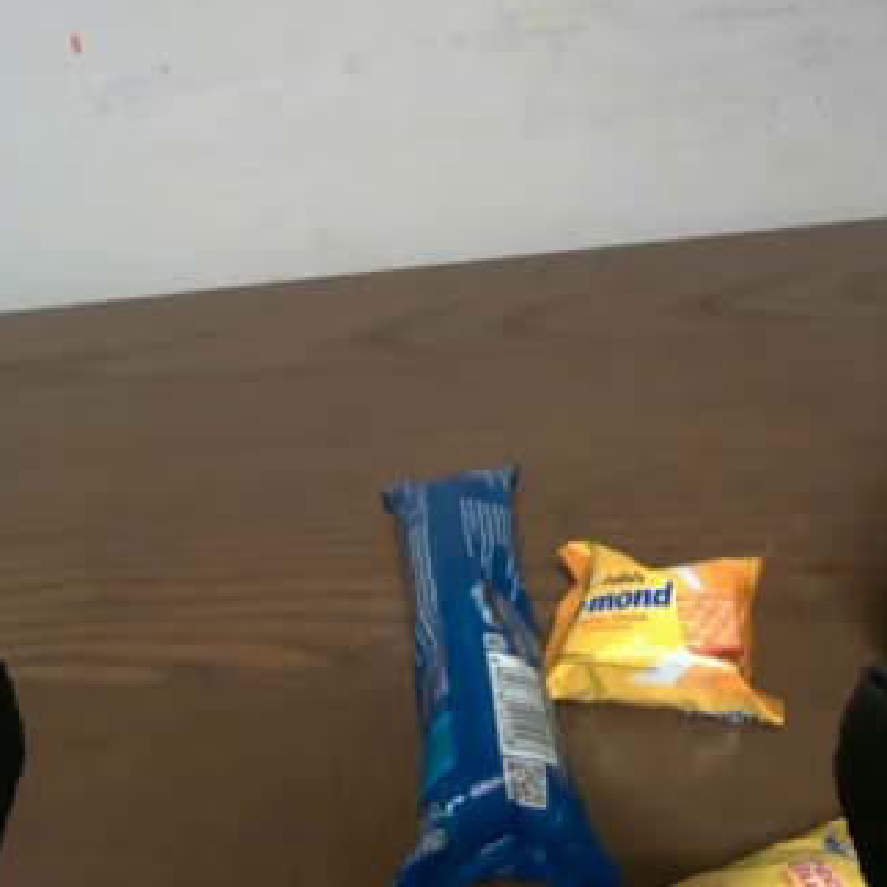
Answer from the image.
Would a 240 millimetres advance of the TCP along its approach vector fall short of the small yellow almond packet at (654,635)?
no
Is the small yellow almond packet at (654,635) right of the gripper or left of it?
Hmm, right.
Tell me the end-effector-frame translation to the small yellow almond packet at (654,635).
It's 73 millimetres to the right, 117 millimetres down and 145 millimetres forward in the gripper's frame.
